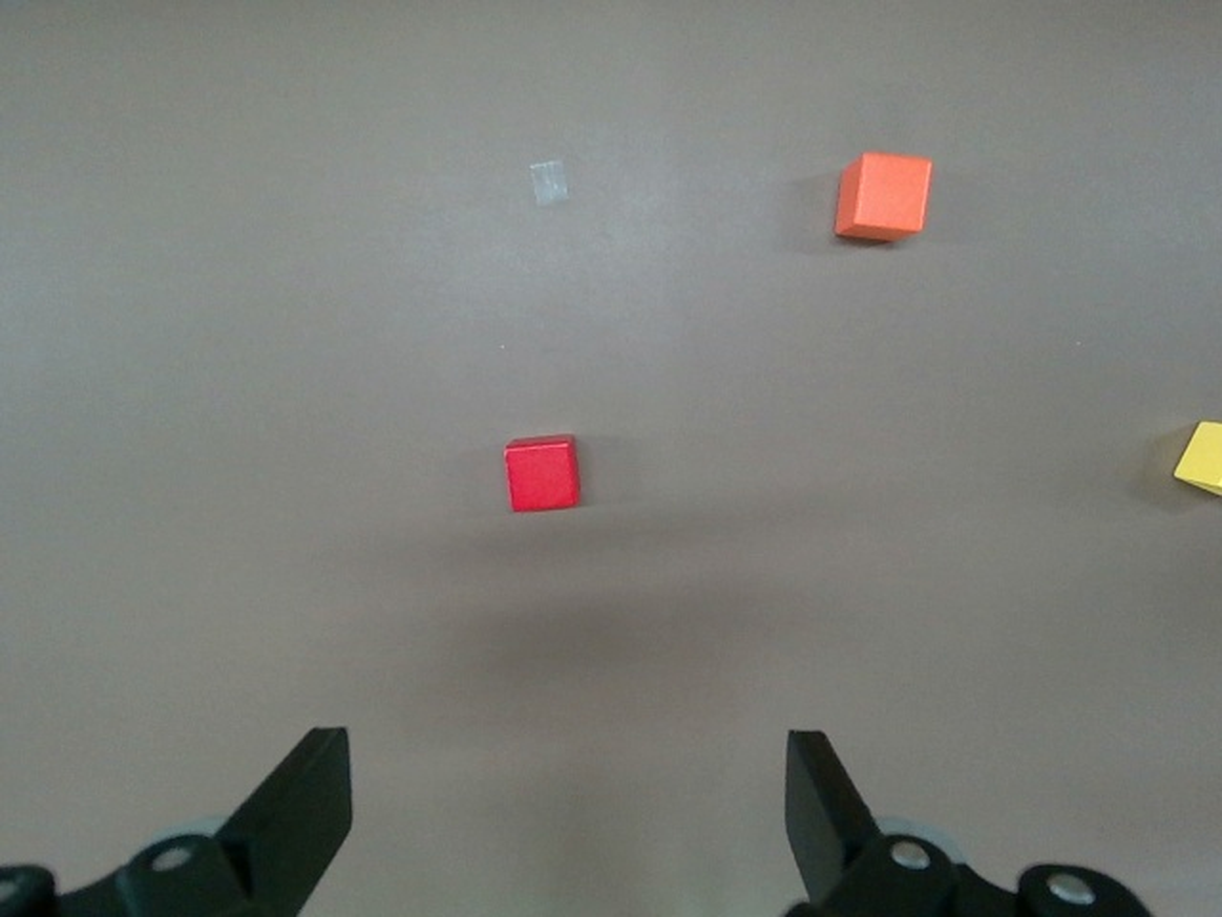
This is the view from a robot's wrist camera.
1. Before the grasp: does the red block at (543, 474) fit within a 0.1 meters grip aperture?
yes
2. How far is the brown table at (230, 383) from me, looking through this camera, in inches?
22.6 inches
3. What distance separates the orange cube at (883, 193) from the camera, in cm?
51.7 centimeters
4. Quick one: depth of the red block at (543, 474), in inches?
21.4 inches
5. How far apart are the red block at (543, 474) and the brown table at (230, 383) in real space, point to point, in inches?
10.3 inches
